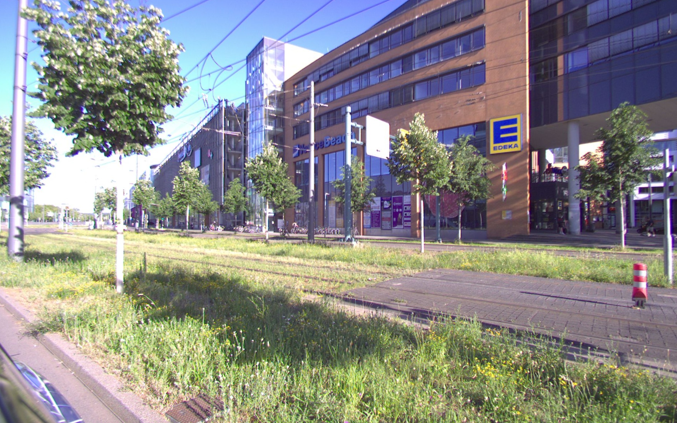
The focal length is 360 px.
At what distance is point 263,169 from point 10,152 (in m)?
11.9

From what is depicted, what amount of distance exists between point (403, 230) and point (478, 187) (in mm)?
13165

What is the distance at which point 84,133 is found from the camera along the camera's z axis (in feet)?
20.5

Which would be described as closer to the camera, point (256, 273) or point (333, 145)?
point (256, 273)

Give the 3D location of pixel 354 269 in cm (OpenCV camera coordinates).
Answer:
(58, 198, 1275)

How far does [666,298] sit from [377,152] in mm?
15393

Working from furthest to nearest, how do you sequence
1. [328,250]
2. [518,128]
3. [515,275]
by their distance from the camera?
[518,128] → [328,250] → [515,275]

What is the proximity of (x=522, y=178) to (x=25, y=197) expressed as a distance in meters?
31.7

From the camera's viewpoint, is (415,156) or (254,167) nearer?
(415,156)

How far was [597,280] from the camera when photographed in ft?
32.7

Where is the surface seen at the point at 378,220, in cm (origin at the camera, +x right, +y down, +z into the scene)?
(452, 93, 4054)

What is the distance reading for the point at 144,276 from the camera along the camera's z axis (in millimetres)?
8971

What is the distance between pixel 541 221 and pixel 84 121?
36.4 m

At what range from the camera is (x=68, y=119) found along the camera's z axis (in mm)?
6128

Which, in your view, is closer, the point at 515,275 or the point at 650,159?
the point at 515,275

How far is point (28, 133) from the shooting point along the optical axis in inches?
543

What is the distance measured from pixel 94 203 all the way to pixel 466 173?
53.3 m

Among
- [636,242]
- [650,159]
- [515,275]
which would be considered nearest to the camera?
[515,275]

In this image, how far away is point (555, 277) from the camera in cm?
1053

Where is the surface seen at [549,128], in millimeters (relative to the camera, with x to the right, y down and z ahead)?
(19195, -7340, 33125)

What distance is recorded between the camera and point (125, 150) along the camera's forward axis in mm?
6261

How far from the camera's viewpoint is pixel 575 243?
26.9 metres

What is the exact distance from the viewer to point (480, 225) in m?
37.1
